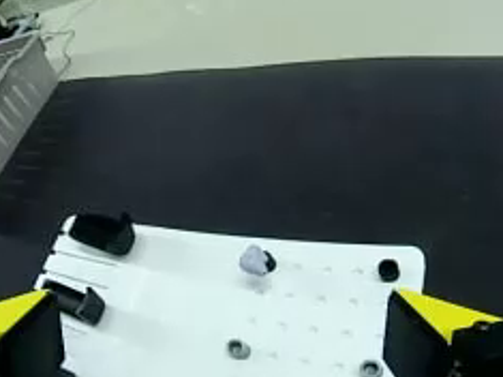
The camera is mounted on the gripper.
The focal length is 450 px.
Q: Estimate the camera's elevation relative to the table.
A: Approx. 0.259 metres
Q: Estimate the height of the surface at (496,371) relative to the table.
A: Approx. 0.168 metres
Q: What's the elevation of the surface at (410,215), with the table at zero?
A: Approx. 0.000 metres
